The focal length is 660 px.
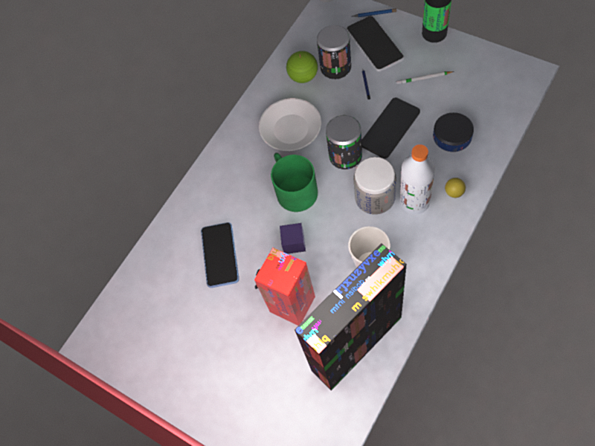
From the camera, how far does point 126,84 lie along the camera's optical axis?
108.38 inches

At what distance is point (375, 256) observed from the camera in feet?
3.464

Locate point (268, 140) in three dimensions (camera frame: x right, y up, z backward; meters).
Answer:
(-0.064, 0.185, -1.491)

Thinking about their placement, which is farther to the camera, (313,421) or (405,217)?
(405,217)

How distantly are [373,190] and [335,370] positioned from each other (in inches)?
14.37

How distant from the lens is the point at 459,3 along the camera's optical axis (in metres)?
2.739

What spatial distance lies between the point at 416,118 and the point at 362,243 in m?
0.351

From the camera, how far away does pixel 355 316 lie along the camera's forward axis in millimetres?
1021

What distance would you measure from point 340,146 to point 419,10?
1.610 m

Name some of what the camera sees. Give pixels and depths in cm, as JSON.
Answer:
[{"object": "ball", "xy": [455, 187], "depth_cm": 136.4}, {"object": "phone", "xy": [390, 128], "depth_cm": 148.1}, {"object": "pen", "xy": [375, 13], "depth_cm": 162.9}]

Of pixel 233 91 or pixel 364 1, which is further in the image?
pixel 233 91

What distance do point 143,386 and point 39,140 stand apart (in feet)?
5.566

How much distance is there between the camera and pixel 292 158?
1.396 m

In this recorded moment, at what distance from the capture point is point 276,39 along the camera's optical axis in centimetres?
276.6

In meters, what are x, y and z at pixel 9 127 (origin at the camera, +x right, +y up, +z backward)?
(-1.186, 0.393, -2.725)

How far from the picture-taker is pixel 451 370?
2.104 metres

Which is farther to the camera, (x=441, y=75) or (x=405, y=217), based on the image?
(x=441, y=75)

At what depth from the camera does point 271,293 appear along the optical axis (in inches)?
46.95
